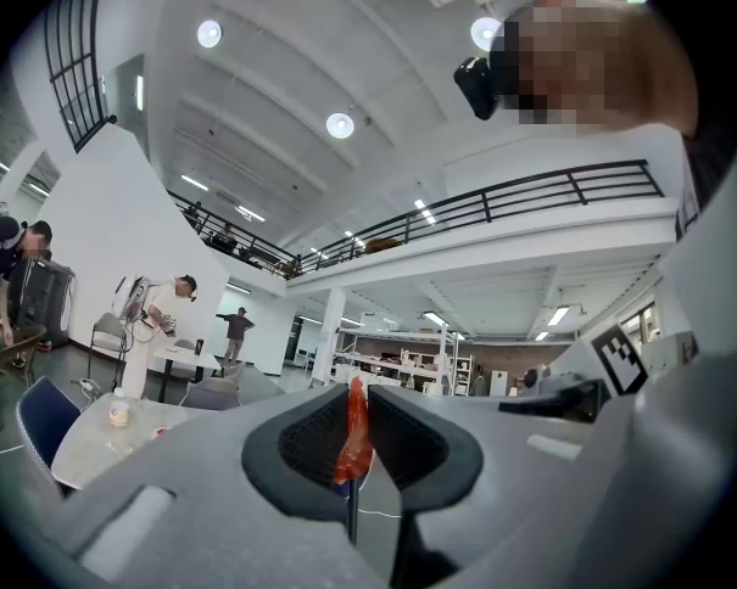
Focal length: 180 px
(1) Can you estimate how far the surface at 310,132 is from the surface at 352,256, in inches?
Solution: That's roughly 148.4 in.
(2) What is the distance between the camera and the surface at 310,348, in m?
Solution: 6.800 m.
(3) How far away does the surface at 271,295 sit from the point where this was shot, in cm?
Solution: About 585.9 cm from the camera.
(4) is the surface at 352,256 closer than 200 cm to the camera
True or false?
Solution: false
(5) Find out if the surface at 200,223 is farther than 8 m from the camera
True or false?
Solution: false
